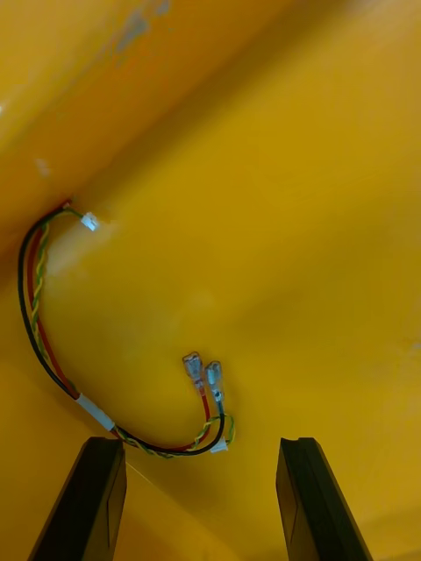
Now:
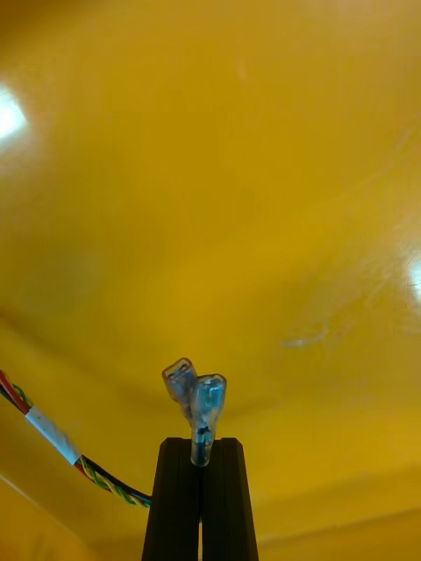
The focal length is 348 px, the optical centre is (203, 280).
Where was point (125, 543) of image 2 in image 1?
[283, 558]
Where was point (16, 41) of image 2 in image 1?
[185, 146]
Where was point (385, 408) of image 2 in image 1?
out of view
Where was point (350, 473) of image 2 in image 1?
out of view
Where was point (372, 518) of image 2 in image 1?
out of view
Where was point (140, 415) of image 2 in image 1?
[293, 430]
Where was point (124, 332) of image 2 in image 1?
[277, 357]
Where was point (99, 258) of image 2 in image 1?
[253, 297]
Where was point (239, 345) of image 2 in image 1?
[382, 354]
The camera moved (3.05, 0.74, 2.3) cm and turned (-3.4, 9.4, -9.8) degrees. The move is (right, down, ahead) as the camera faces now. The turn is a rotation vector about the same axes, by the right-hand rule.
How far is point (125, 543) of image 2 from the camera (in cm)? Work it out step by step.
Same point in image 1: (283, 558)
Lens distortion: too large to triangulate
Depth by eye ≈ 20.1 cm
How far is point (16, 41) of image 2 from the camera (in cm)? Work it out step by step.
Same point in image 1: (185, 146)
Lens distortion: small
With the camera's turn undone = (185, 146) rotated by (3.4, -9.4, 9.8) degrees = (152, 113)
Shift in x = 152 - 16 = 136 px
Pixels from centre = 152 - 203 = -51 px
Depth = (focal length · move right - pixels from centre · move ahead) / shift = (348 · 3.05 - (-51) · 2.3) / 136 = (1061.4 - (-117.3)) / 136 = 1178.7 / 136 = 8.7 cm
